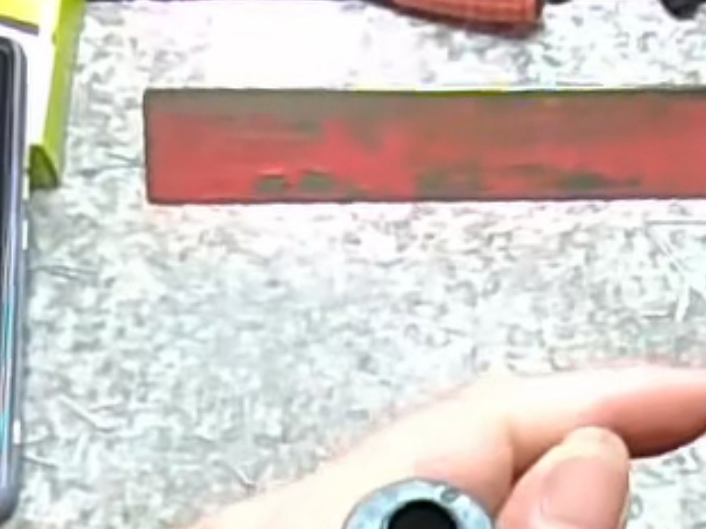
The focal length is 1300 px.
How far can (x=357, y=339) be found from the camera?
393 mm

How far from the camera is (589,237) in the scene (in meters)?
0.412

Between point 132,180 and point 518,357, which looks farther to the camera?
point 132,180

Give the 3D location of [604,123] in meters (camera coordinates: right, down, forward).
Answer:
(0.081, -0.046, 0.415)

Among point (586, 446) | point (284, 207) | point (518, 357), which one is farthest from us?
point (284, 207)

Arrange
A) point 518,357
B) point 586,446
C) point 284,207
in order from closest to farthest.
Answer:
point 586,446
point 518,357
point 284,207

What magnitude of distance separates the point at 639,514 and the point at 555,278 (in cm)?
8.2

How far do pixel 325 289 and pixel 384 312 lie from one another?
20mm

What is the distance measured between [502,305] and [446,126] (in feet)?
0.205

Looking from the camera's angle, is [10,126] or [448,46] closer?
[10,126]

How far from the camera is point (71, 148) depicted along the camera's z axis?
444 mm

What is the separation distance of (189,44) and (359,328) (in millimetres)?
140

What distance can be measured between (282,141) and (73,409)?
107mm

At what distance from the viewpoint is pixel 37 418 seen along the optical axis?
14.99 inches

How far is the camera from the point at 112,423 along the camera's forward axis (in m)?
0.380

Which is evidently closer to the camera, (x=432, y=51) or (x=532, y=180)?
(x=532, y=180)

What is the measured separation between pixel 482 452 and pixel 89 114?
0.305 m

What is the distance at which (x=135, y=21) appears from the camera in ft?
1.589

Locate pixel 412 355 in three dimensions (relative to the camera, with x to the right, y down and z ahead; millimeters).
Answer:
(18, 27, 389)

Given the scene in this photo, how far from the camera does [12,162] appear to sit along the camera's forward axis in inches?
15.89

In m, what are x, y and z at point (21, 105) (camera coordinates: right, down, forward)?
(-0.103, -0.049, 0.417)

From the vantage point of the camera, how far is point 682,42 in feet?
1.523

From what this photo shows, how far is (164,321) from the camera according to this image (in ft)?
1.315
